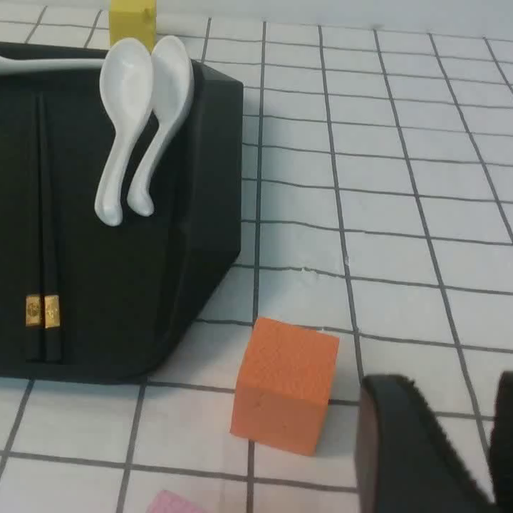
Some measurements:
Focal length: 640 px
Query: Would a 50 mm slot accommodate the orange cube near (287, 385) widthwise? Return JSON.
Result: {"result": true}
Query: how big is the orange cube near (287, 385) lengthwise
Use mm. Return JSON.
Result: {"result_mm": 46}
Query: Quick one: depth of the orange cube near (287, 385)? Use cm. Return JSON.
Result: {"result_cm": 22.7}
